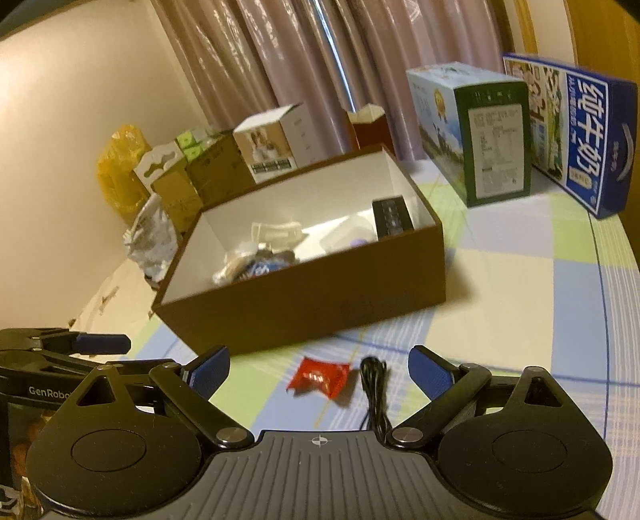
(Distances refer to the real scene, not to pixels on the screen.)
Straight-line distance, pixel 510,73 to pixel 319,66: 112.3 centimetres.
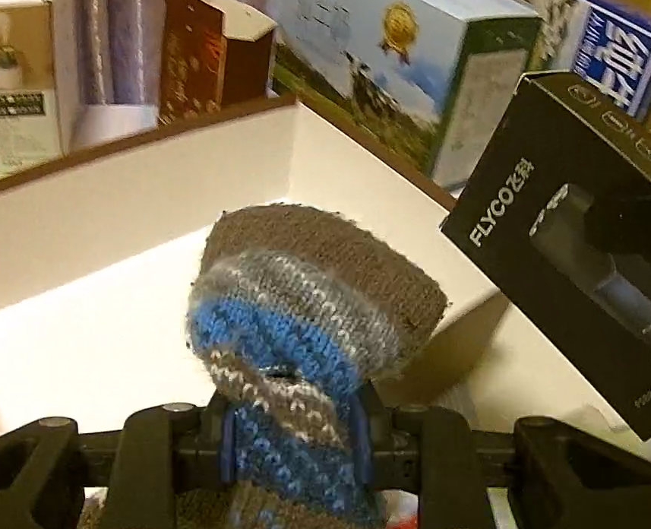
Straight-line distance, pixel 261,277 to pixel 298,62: 55.1 centimetres.
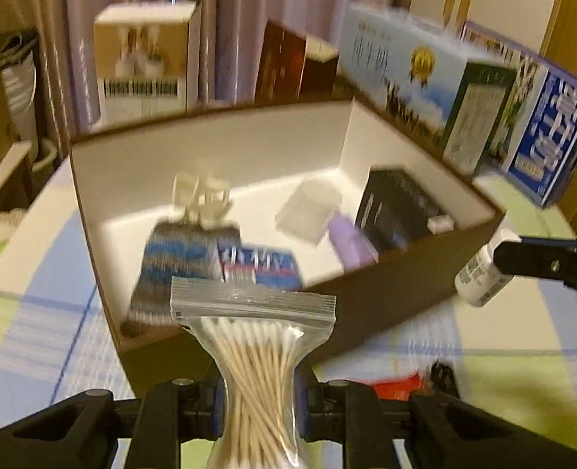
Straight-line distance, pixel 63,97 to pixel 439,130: 142.9 centimetres.
